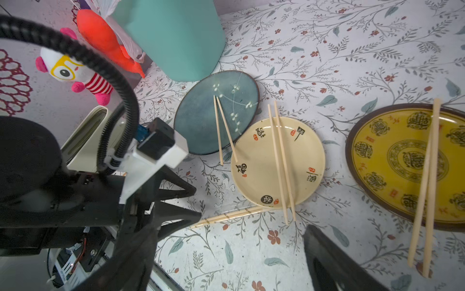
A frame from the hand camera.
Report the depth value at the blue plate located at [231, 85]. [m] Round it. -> 0.40 m
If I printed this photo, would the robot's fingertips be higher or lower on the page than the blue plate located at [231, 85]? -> lower
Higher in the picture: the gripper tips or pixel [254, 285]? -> the gripper tips
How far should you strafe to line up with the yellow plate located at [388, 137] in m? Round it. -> 0.22 m right
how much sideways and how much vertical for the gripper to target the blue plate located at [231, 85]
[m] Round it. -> 0.00 m left; 0.03 m up
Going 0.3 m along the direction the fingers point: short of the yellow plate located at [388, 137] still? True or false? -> false
